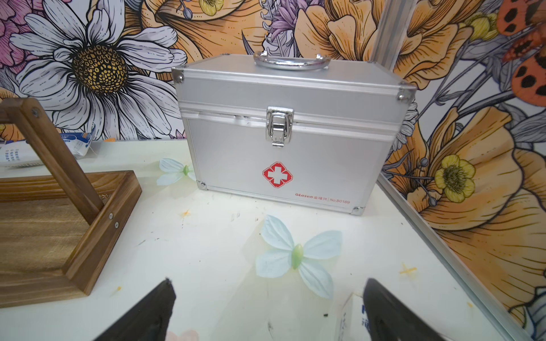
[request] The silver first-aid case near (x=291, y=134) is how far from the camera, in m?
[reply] 0.226 meters
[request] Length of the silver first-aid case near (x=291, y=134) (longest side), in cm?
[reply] 25.0 centimeters
